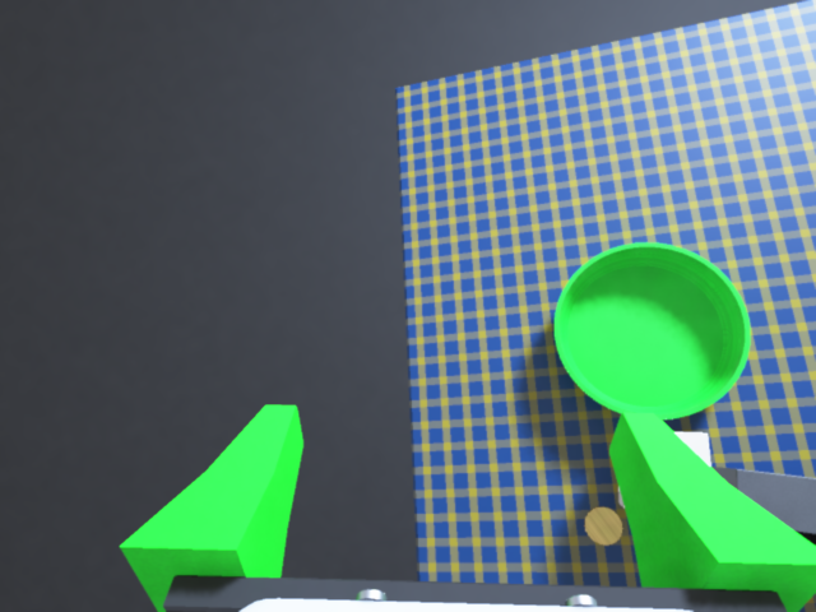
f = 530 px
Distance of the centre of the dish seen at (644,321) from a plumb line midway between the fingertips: 10cm
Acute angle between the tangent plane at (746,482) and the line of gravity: 90 degrees
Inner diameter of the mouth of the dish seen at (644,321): 9cm
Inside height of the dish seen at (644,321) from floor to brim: 2cm
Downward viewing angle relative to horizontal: 69 degrees
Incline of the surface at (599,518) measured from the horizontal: 0 degrees
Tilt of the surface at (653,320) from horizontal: 0 degrees
